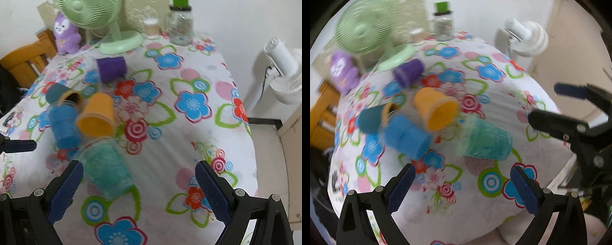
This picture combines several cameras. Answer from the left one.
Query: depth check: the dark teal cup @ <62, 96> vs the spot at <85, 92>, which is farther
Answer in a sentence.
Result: Between the spot at <85, 92> and the dark teal cup @ <62, 96>, the one that lies farther from the camera is the spot at <85, 92>.
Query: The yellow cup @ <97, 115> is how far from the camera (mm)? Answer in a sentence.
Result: Measured from the camera, the yellow cup @ <97, 115> is 224 mm away.
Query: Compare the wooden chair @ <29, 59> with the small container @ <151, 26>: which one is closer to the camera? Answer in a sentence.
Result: When the wooden chair @ <29, 59> and the small container @ <151, 26> are compared by distance to the camera, the closer is the small container.
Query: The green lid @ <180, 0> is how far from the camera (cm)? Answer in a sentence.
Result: The green lid @ <180, 0> appears at a camera distance of 31.0 cm.
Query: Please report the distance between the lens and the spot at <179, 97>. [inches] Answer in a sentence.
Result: Measured from the camera, the spot at <179, 97> is 12.4 in away.
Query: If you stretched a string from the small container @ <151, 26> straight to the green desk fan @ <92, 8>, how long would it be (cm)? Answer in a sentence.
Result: The small container @ <151, 26> and the green desk fan @ <92, 8> sit about 23.5 cm from each other.
